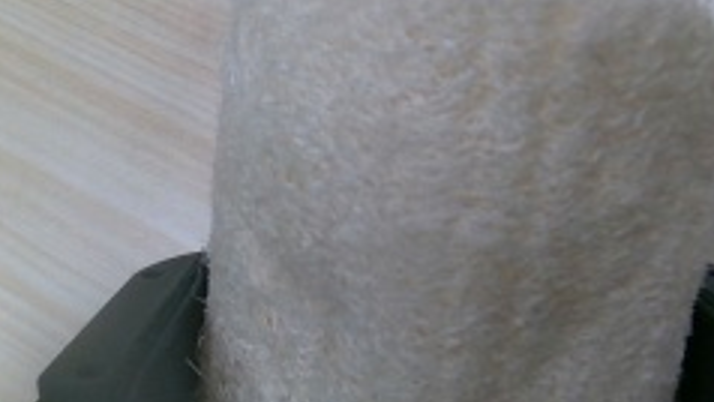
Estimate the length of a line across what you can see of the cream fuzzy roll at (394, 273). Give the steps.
Physical span ≈ 5.5 cm
Opposite edges: (209, 257), (690, 300)
Span in pixels = √((690 - 209)² + (300 - 257)²) = 483 px
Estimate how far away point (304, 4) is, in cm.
6.2
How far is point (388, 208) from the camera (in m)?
0.063
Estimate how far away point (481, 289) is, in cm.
6.4
